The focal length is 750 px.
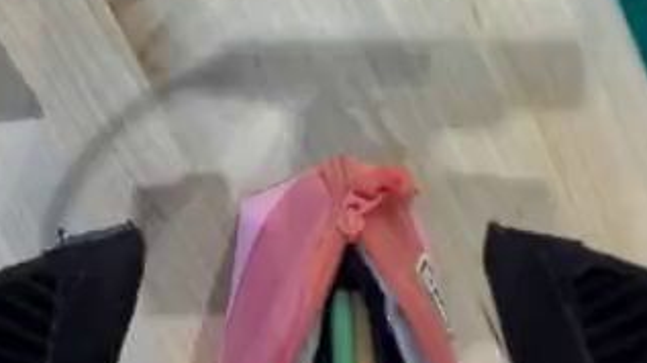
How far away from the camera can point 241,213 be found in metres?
0.333

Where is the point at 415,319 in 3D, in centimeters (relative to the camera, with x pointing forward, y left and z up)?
(24.8, -3.0, -4.6)

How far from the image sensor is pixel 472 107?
1.108 ft

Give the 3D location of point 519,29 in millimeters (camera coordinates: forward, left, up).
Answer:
(334, -86, 67)

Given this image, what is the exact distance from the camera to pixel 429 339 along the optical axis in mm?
250

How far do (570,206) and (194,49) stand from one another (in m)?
0.185

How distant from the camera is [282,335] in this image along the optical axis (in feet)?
0.832

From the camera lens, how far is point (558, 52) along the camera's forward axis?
33.6 centimetres

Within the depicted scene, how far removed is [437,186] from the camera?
1.122ft

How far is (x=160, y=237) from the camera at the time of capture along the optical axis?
13.34 inches

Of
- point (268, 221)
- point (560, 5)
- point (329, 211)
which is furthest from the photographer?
point (560, 5)

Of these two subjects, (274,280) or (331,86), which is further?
(331,86)

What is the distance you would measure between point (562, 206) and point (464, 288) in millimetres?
59

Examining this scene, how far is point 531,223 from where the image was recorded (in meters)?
0.346

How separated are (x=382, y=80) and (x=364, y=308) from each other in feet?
0.332

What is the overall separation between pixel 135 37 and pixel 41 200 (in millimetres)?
85

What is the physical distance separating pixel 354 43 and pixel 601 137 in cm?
12.0

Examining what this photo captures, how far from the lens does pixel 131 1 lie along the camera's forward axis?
0.324 meters

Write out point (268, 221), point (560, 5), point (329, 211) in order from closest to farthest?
point (329, 211)
point (268, 221)
point (560, 5)

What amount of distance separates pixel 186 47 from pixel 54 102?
0.208 ft

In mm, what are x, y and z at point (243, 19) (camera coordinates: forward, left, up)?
(327, 35, 71)

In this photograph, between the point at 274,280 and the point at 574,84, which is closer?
the point at 274,280

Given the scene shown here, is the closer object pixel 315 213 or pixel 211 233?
pixel 315 213
